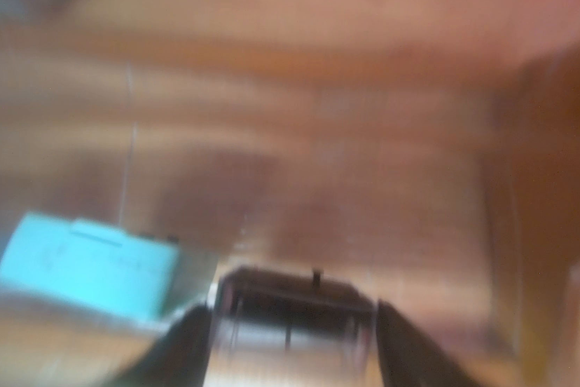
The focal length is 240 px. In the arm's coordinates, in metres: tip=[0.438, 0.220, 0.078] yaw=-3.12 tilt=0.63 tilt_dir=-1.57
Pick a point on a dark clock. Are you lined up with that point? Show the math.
Dark clock: pixel (290, 298)
Spot straight below the gripper: (293, 325)
Offset right in the picture ≈ -0.002 m
Offset up in the picture ≈ 0.013 m
Picture right, in the arm's axes = (cos(yaw), sin(yaw)) = (cos(-3.12), sin(-3.12)) = (-1.000, -0.022)
Picture up, in the arm's axes = (-sin(yaw), cos(yaw)) = (0.022, -1.000)
Move = offset right × picture right + offset up × picture up = -0.002 × (-1.000, -0.022) + 0.013 × (0.022, -1.000) = (0.002, -0.013) m
Target = tip + move = (0.438, 0.220) + (0.002, -0.013) = (0.440, 0.207) m
Distance to move = √(0.002² + (-0.013)²) = 0.013 m
Lined up (within 0.02 m)? 0.013 < 0.02, so yes
